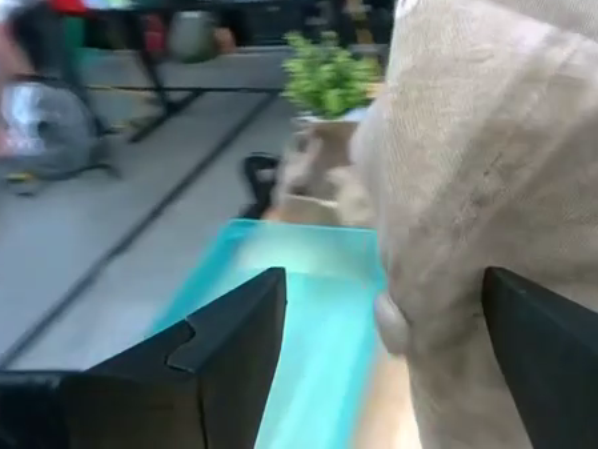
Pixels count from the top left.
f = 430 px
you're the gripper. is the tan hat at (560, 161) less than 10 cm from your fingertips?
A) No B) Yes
B)

